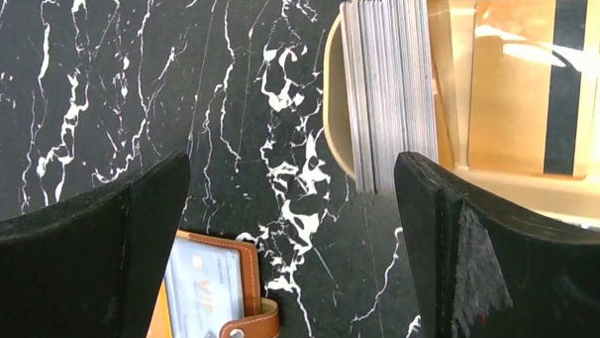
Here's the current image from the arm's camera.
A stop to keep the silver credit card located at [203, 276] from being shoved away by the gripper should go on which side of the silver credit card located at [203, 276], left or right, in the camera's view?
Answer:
left
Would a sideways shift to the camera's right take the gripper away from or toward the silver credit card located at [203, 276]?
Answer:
away from
